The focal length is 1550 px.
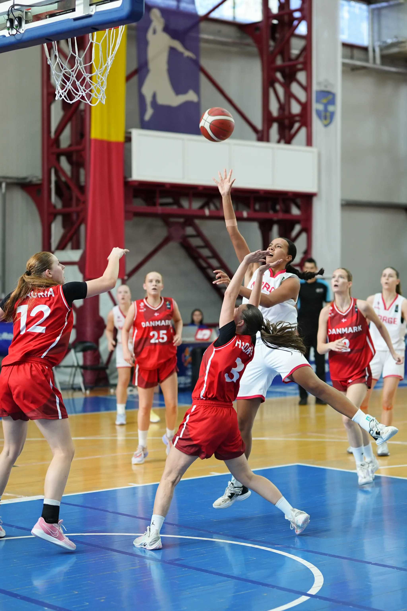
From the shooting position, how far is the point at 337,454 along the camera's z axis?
15827mm

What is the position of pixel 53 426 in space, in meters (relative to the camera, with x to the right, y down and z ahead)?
(-0.89, 0.72, 9.19)

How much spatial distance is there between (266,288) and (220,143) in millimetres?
20290

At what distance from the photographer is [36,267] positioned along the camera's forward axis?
376 inches

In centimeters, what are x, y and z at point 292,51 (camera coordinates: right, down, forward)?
(217, -620, 3785)

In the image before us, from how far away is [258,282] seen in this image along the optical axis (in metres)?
9.95

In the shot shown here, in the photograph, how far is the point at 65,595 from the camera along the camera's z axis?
7.77m

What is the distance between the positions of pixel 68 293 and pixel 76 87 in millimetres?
18060

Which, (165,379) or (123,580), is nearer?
(123,580)

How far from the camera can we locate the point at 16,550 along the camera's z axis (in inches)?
367

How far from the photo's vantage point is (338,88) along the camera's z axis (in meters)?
33.7

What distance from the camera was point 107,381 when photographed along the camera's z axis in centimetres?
2913

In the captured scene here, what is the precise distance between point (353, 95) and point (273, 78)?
6997 mm

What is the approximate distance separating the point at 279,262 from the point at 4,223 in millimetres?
21136

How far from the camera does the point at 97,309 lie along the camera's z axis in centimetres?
2840

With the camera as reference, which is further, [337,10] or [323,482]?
[337,10]

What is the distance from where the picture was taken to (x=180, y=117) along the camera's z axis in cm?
3107

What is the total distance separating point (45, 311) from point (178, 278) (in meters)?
26.6

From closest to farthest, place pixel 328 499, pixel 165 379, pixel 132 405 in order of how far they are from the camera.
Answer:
pixel 328 499, pixel 165 379, pixel 132 405

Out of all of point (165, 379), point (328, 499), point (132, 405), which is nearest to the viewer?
point (328, 499)

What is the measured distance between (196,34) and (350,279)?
17.9m

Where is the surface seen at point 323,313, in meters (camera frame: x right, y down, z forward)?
(1.12, 0.07, 14.43)

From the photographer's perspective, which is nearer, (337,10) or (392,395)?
(392,395)
